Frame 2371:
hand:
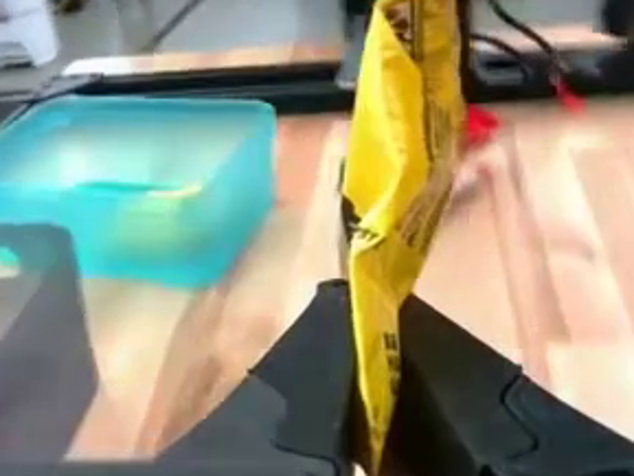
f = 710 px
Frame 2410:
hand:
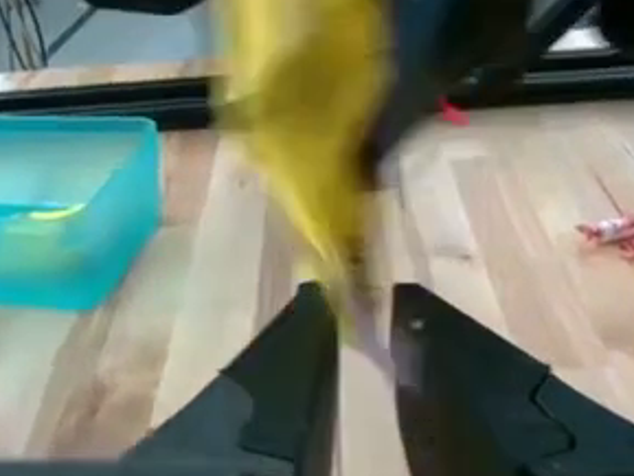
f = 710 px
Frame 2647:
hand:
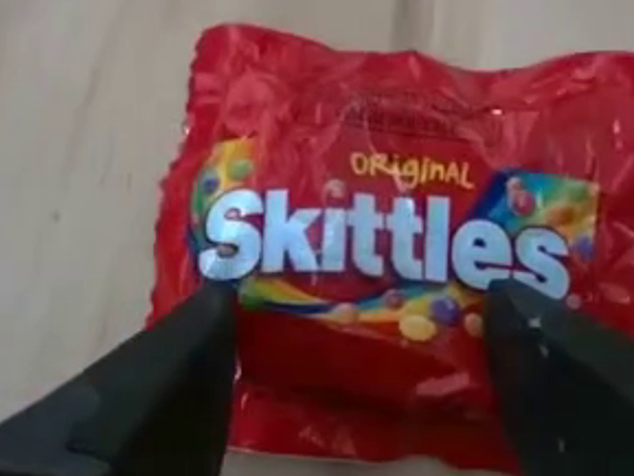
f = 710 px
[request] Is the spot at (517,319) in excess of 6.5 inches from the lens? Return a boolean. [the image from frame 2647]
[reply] false
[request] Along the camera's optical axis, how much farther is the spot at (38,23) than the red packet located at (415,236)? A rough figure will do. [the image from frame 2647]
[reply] 1 inch
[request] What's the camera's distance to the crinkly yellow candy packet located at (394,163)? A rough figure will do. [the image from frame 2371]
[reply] 3 inches
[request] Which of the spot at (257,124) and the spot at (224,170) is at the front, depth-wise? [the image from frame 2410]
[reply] the spot at (257,124)
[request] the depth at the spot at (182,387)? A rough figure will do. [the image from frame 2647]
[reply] 3 inches
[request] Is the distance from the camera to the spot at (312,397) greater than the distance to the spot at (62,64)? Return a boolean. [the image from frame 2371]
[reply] false
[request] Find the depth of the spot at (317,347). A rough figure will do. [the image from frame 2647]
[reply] 4 inches
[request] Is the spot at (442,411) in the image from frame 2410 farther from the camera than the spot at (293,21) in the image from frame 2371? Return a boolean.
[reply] false
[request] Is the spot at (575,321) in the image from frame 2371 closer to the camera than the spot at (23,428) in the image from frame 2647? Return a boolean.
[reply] false
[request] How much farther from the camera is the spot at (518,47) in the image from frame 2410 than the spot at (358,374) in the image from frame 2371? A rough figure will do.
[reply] 4 inches
